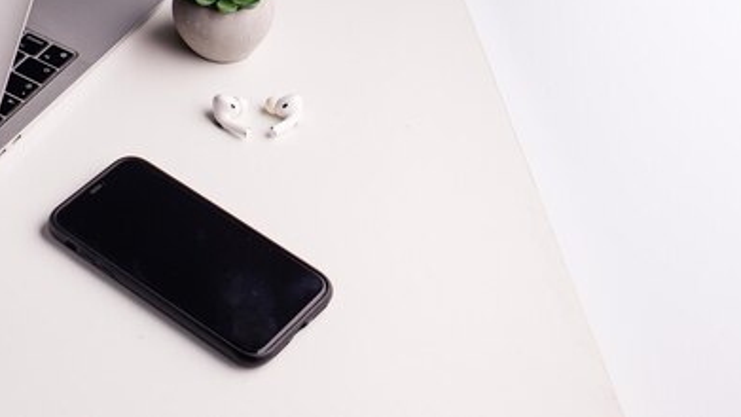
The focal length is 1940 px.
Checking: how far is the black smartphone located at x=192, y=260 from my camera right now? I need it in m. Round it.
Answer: 1.00 meters
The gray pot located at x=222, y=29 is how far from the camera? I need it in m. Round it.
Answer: 1.11 meters
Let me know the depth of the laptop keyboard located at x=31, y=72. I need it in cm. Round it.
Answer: 110 centimeters
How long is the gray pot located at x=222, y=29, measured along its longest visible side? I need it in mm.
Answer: 54 millimeters
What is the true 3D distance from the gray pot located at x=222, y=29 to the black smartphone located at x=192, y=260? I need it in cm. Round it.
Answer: 17 centimeters
